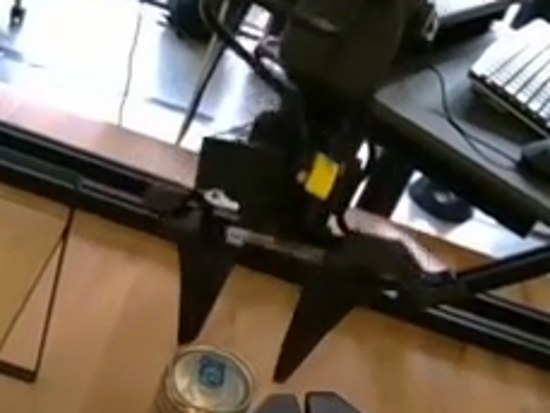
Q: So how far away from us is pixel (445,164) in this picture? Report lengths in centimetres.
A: 99 cm or so.
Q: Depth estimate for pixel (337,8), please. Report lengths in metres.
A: About 0.44 m.
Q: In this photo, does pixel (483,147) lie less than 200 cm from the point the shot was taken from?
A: yes
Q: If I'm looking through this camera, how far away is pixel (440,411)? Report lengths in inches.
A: It's roughly 27 in from the lens.
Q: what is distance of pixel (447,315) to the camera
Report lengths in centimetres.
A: The camera is 78 cm from pixel (447,315).
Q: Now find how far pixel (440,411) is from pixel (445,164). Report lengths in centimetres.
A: Estimated: 39 cm.
